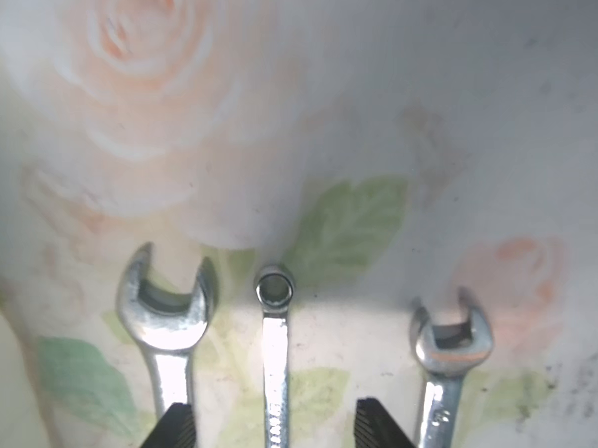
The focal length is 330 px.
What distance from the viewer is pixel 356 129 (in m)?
0.12

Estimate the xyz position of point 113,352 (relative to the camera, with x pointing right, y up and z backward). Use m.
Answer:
(-0.074, -0.048, -0.126)

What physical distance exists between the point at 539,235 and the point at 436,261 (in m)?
0.04

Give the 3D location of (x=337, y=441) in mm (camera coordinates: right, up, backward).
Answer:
(15, -82, -139)

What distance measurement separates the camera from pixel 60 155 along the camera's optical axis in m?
0.11

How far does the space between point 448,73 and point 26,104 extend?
0.468 feet

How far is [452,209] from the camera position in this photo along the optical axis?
0.12m

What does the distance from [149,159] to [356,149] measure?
0.236 ft

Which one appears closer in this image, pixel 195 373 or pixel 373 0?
pixel 373 0

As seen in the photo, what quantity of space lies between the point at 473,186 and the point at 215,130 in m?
0.09

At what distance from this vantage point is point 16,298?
0.12 m

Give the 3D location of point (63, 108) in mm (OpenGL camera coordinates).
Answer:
(-82, 37, -107)

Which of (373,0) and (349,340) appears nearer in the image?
(373,0)

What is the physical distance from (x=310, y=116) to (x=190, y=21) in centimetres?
4.9

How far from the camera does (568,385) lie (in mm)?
139

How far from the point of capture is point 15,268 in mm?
117

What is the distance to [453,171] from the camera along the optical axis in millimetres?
120

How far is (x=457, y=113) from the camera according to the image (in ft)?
0.38

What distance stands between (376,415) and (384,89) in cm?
9.0

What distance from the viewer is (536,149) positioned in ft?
0.39
